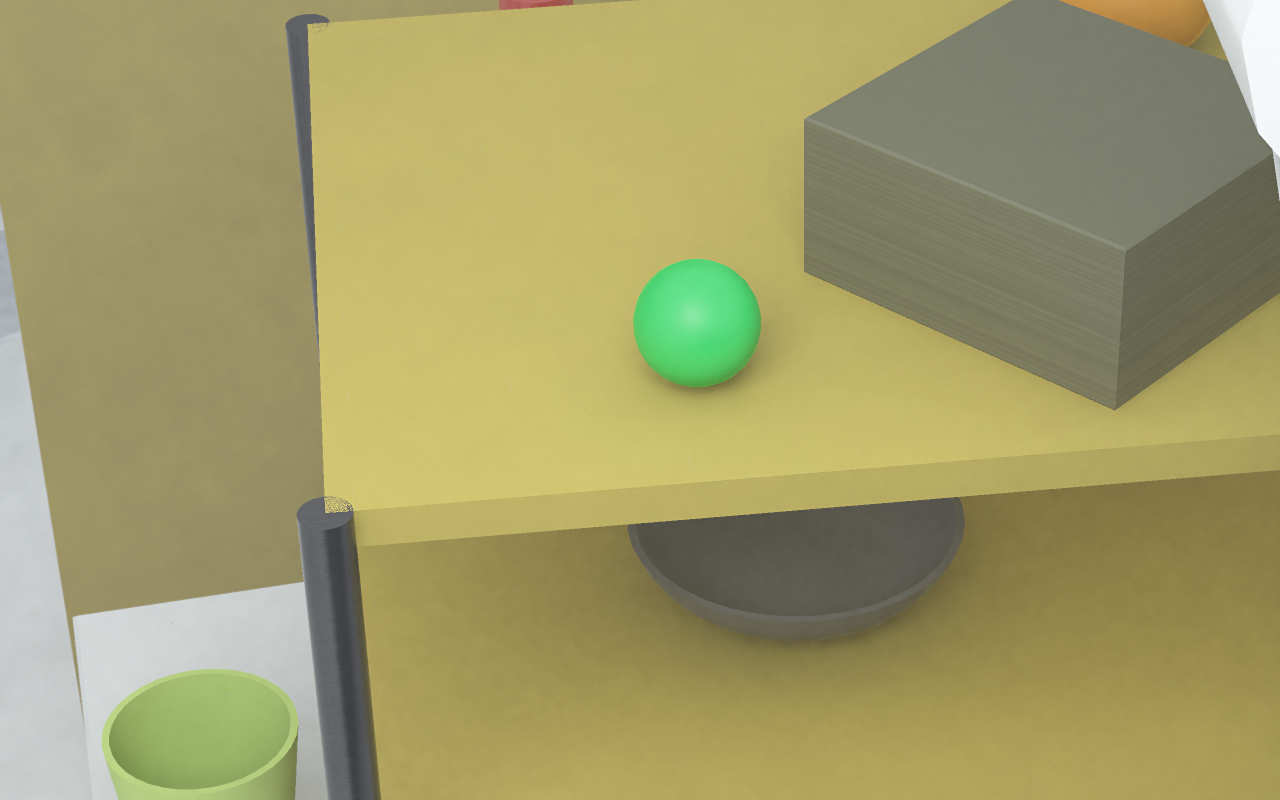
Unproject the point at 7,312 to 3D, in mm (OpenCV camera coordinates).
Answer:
(-563, -78, 2878)

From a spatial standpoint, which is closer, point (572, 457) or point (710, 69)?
point (572, 457)

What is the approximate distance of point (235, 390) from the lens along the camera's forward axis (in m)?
1.717

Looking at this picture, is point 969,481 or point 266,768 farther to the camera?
point 266,768

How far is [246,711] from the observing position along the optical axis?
1285mm

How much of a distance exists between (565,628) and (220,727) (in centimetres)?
19.3

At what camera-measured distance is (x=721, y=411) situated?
0.997 metres

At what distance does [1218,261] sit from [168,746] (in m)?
0.499

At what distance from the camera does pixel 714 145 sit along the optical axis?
113.6cm

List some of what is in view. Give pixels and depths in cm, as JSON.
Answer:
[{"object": "ball", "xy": [697, 323], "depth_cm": 98.2}]

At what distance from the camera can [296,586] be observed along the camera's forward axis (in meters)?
1.483

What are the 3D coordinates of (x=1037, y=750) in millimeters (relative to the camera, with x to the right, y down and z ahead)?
(136, 120, 1105)

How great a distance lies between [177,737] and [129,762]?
2.6 cm

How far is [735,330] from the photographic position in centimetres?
98.6

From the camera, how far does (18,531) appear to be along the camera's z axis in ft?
8.573

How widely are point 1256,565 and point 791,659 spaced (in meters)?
0.180

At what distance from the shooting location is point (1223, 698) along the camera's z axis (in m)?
1.125

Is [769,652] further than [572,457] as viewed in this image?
Yes
